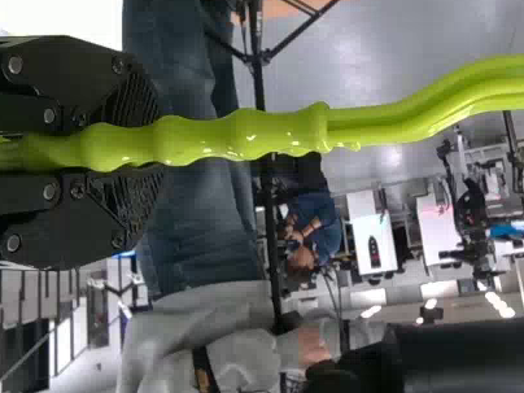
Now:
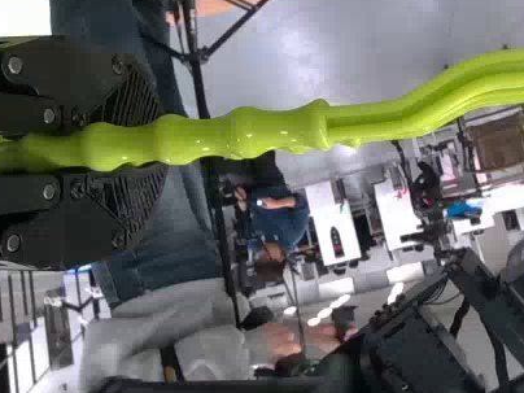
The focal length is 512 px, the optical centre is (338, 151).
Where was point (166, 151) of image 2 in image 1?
moved
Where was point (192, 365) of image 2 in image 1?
[223, 368]
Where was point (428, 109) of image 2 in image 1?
moved
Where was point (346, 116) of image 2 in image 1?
moved
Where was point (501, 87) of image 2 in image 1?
moved
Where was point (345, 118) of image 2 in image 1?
moved
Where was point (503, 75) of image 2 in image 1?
moved
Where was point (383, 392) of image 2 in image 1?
moved
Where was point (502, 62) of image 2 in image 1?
moved
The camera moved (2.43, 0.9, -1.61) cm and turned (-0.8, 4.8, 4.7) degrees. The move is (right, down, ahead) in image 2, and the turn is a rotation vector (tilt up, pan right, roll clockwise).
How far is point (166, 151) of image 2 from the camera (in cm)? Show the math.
Same point in image 1: it moved, so can't triangulate
Estimated depth ≈ 14.1 cm
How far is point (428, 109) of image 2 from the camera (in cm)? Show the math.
Same point in image 1: it moved, so can't triangulate
Estimated depth ≈ 14.8 cm
